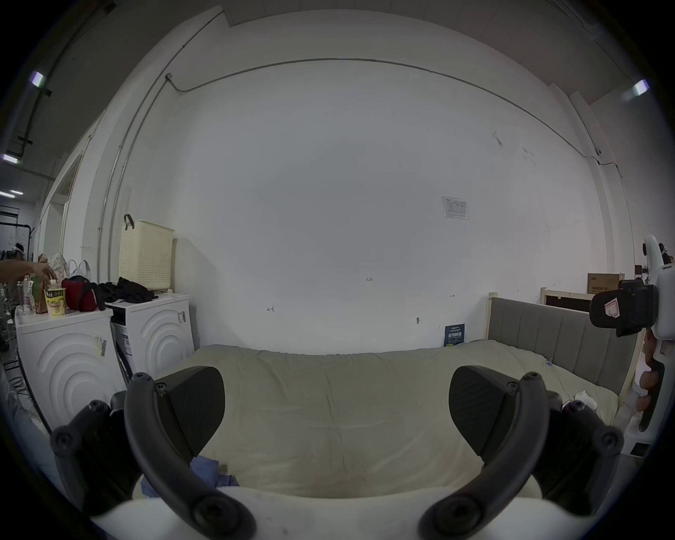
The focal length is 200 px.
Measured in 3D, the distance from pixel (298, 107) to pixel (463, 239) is 1.68 metres.
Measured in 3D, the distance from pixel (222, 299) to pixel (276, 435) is 1.06 metres.
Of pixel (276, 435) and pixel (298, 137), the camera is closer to pixel (276, 435).
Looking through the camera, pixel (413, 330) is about 1.25 metres away.
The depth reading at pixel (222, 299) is 1.26 metres.
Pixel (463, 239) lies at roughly 1.27 metres from the camera.
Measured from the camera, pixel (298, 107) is 1.28 metres away.
